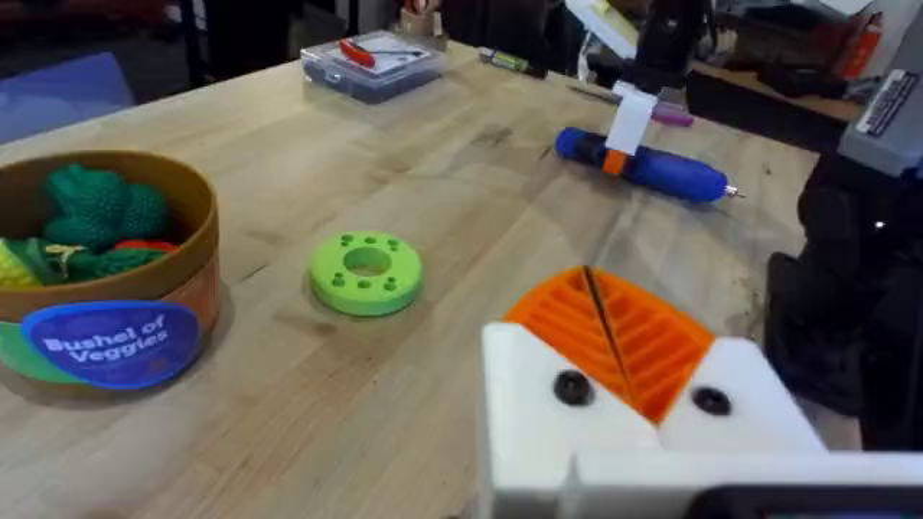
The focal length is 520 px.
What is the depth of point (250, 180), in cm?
51.7
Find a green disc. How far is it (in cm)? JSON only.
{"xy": [367, 265], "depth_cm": 43.3}
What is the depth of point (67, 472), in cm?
27.1
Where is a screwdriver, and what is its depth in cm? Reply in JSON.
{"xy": [665, 172], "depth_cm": 61.4}
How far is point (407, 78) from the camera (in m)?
0.759
